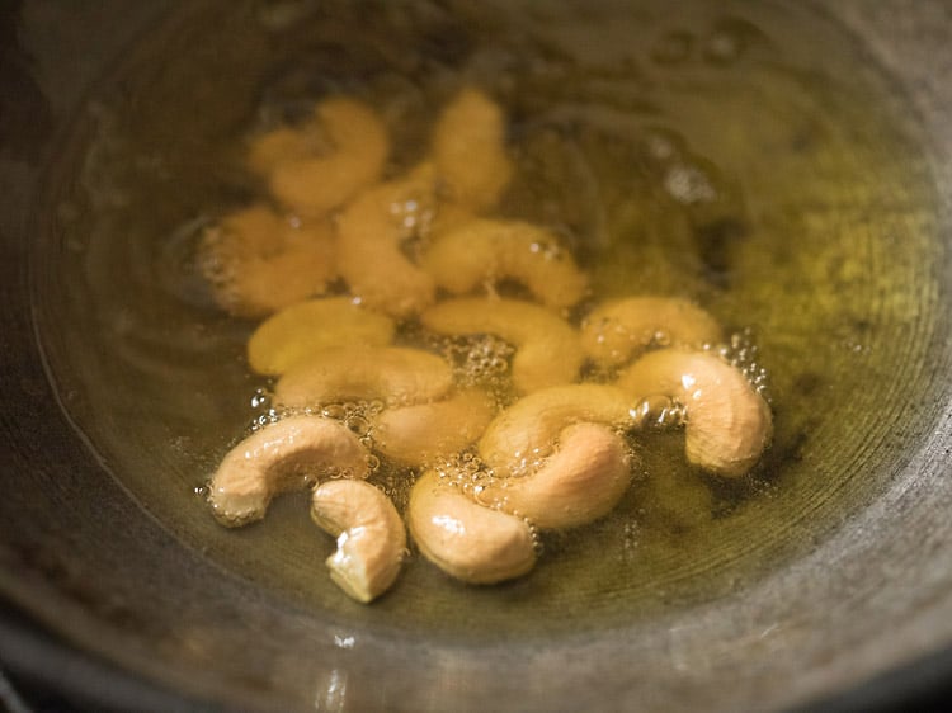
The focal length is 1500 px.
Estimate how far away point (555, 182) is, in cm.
25.2
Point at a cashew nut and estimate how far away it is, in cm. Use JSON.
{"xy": [364, 377], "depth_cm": 22.0}
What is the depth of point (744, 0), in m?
0.27
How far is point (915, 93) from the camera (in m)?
0.26
